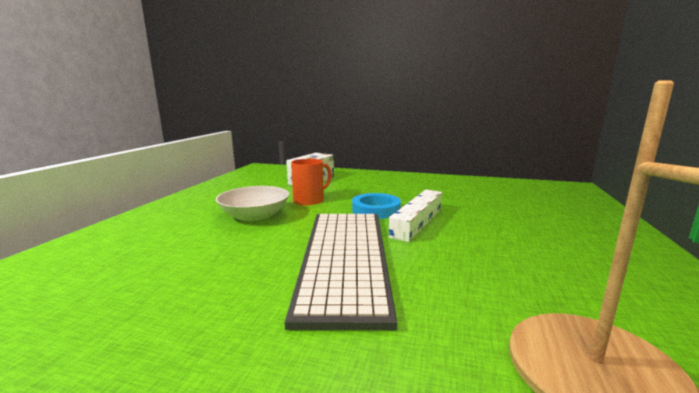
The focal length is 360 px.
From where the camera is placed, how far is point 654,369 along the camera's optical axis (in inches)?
13.19

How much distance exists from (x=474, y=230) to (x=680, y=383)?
392 millimetres

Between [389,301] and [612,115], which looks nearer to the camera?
[389,301]

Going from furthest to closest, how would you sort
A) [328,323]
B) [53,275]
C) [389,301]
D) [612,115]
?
[612,115] → [53,275] → [389,301] → [328,323]

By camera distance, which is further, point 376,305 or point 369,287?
point 369,287

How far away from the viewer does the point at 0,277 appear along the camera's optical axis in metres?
0.532

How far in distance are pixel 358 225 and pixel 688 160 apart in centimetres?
58.6

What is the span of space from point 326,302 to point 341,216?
29.7 cm

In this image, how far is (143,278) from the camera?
0.527m

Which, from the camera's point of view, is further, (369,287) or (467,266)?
(467,266)

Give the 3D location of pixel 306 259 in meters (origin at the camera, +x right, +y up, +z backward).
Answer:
(-0.067, -0.098, -0.553)

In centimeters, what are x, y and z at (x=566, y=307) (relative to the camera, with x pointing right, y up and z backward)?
(27.7, -14.2, -45.3)

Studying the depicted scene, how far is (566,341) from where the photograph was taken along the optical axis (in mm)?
374

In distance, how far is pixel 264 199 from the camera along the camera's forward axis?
831 mm

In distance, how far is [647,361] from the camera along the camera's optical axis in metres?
0.346

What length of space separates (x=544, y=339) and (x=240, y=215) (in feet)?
1.820

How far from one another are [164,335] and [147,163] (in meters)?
0.697

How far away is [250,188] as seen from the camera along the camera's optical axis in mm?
834

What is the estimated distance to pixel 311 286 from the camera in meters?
0.473

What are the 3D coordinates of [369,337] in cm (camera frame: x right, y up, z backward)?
(2.2, -15.9, -40.2)

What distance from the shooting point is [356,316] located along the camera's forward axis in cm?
41.6

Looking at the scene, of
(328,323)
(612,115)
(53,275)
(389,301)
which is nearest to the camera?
(328,323)

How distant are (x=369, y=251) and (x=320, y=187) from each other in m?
0.317
